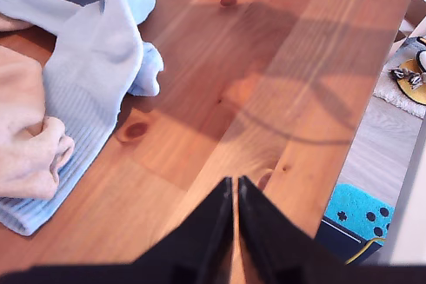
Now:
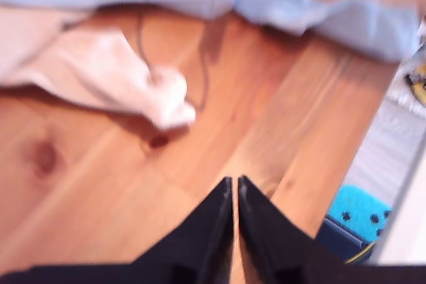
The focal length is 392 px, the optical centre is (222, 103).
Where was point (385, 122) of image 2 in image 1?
[374, 118]
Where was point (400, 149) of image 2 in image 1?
[391, 145]
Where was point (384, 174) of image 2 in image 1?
[377, 171]
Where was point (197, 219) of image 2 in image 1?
on the gripper
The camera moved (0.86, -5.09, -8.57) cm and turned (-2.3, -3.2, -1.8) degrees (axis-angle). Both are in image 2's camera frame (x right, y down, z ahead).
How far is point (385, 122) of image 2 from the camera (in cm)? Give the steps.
In image 1: (374, 118)
Lens distortion: small
With the camera's turn undone = (374, 118) rotated by (2.3, 3.2, 1.8) degrees = (399, 108)
Shift in x = 399 - 385 = 14 px
Pixels from centre = 399 - 222 = 177 px
Depth = (focal length · move right - pixels from centre · move ahead) / shift = (392 · 0.86 - 177 · (-8.57)) / 14 = (337.12 - (-1516.89)) / 14 = 1854.01 / 14 = 132.4 cm
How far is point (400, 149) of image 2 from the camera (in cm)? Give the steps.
In image 1: (391, 145)
Lens distortion: small
With the camera's turn undone = (391, 145) rotated by (2.3, 3.2, 1.8) degrees = (416, 136)
Shift in x = 416 - 400 = 16 px
Pixels from centre = 416 - 222 = 194 px
Depth = (focal length · move right - pixels from centre · move ahead) / shift = (392 · 0.86 - 194 · (-8.57)) / 16 = (337.12 - (-1662.58)) / 16 = 1999.7 / 16 = 125.0 cm
